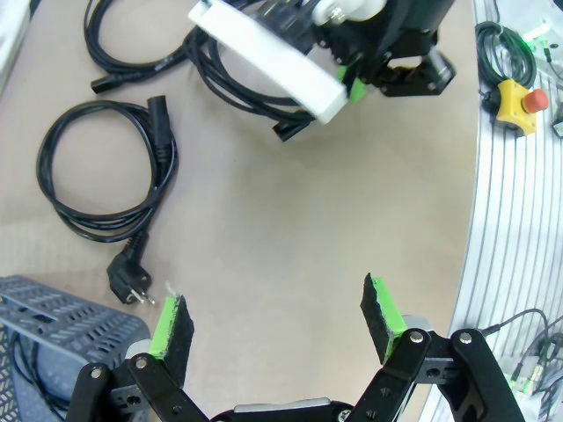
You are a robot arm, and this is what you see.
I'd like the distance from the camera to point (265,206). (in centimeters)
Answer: Close to 29.3 centimeters.
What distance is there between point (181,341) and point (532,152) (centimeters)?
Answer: Looks like 64.3 centimeters.
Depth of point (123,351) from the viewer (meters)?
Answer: 0.216 meters from the camera.
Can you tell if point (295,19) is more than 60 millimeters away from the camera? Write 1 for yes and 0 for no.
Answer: 1
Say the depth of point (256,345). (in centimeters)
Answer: Roughly 29.0 centimeters.
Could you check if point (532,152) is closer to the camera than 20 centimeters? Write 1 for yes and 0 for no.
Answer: 0
